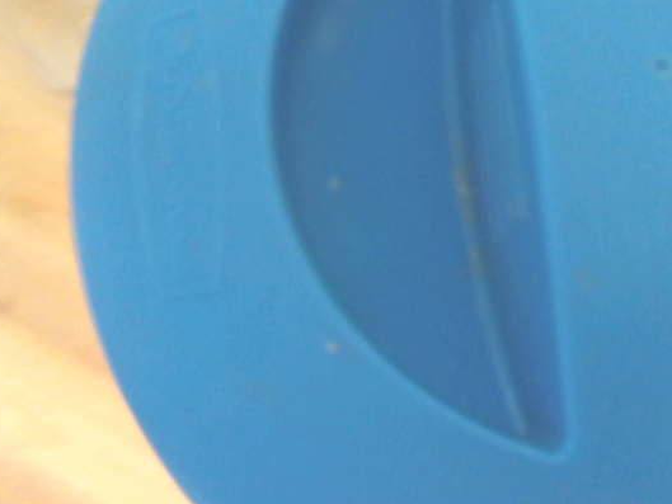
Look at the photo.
Query: Using depth, how far is the point at (42, 32) from the point at (20, 141)?
(A) 16.1 cm
(B) 10.2 cm
(C) 4.1 cm
(D) 6.5 cm
Result: D
Query: Could you estimate how far the point at (17, 465) is from the camera?
(A) 12.2 cm
(B) 21.9 cm
(C) 70.9 cm
(D) 39.4 cm
Result: D
Query: Is it more than 20 cm from the camera to the point at (104, 497)?
(A) Yes
(B) No
Result: A
Query: Report the depth value at the point at (14, 490).
(A) 39.2 cm
(B) 12.7 cm
(C) 22.4 cm
Result: A
Query: Looking at this photo, what's the depth of the point at (42, 32)?
(A) 43.3 cm
(B) 24.8 cm
Result: A
Query: From the camera, how far is the point at (27, 121)?
(A) 42.2 cm
(B) 85.4 cm
Result: A
Query: Depth of the point at (13, 107) from the viewer?
(A) 81.5 cm
(B) 21.9 cm
(C) 11.4 cm
(D) 42.3 cm
Result: D
